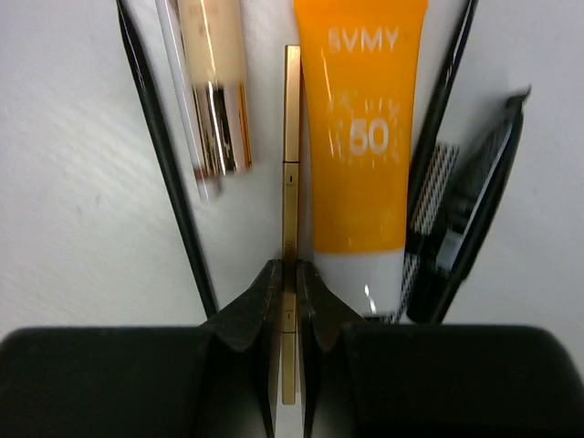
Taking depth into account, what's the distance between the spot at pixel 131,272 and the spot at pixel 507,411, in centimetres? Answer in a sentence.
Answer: The Euclidean distance from the spot at pixel 131,272 to the spot at pixel 507,411 measures 14.2 cm.
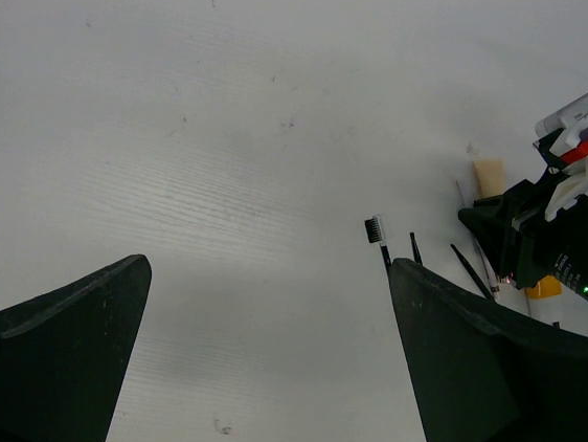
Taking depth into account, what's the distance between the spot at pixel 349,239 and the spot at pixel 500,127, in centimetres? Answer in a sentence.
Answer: The Euclidean distance from the spot at pixel 349,239 to the spot at pixel 500,127 measures 20.8 cm.
